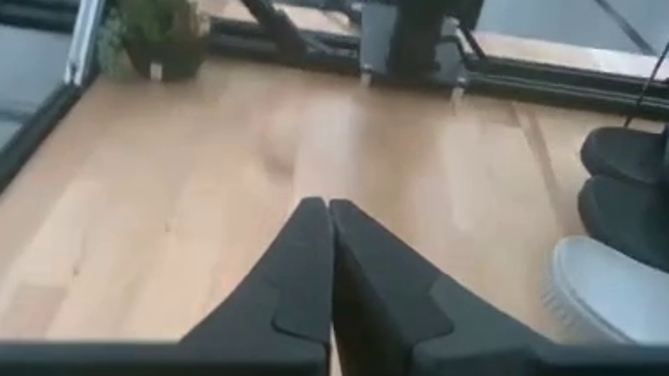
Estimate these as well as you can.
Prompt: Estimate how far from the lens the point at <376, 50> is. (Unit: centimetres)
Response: About 68.5 cm.

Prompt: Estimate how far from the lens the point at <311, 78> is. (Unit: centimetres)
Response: About 67.3 cm.

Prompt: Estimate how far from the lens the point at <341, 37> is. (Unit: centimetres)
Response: About 71.5 cm.

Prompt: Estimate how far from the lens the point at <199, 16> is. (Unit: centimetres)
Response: About 59.0 cm.

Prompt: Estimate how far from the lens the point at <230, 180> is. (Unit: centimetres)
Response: About 50.3 cm.

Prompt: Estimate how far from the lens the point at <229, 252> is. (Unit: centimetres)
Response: About 43.8 cm.

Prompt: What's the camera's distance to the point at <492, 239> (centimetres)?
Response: It's 49.6 cm away.

